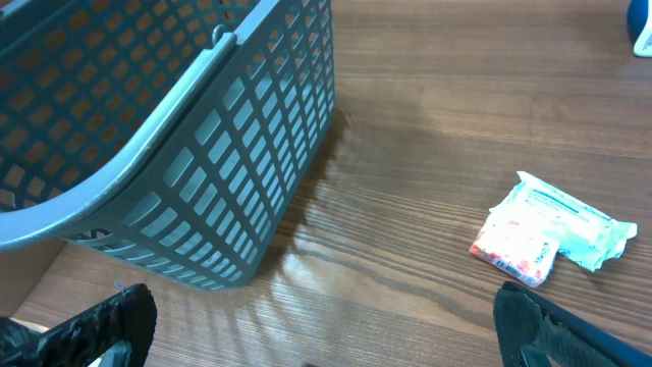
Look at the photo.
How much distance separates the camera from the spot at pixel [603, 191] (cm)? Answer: 40.8 centimetres
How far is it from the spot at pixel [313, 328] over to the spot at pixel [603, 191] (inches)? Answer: 15.6 inches
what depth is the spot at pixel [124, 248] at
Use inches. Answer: 8.9 inches
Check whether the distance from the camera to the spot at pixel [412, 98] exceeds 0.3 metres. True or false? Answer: True
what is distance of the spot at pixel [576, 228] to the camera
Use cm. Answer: 35.2 centimetres
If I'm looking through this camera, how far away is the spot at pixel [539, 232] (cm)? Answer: 36.4 centimetres
